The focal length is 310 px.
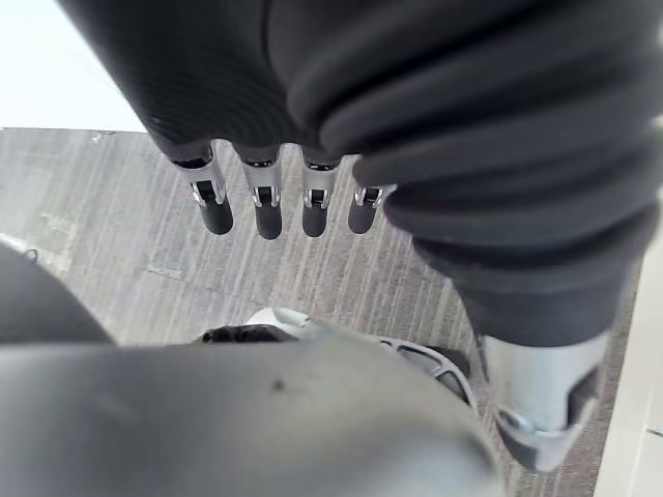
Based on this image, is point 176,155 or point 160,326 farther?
point 160,326

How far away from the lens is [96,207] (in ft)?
2.744

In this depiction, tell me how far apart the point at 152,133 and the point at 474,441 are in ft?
0.436

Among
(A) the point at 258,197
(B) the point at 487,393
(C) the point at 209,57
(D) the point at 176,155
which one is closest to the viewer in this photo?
(C) the point at 209,57

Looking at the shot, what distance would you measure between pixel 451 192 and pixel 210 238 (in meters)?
0.718

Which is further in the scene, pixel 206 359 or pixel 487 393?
pixel 487 393

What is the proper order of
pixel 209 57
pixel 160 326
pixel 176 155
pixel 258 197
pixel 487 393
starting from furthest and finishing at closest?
pixel 160 326 → pixel 487 393 → pixel 258 197 → pixel 176 155 → pixel 209 57

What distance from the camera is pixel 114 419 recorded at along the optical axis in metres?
0.061

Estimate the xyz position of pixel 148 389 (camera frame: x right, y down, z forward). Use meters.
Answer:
(-0.041, 0.028, 0.067)

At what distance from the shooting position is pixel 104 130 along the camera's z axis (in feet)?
2.920

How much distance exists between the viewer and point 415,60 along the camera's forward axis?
50 mm

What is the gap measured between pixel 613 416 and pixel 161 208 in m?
0.974

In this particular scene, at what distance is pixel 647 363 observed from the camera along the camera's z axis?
16.47 inches

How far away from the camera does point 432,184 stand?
2.47 inches

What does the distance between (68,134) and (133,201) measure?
1.228ft

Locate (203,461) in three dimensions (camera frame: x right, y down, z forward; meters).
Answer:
(-0.025, 0.038, 0.058)

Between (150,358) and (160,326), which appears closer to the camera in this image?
(150,358)

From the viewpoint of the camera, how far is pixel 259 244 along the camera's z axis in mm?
665

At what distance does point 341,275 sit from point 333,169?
0.455 meters

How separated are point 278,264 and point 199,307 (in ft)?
0.680

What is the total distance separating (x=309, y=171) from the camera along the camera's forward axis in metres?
0.150

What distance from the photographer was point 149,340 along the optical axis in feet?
2.342

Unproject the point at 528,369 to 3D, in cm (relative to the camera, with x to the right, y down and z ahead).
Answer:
(4.6, 2.7, 7.7)
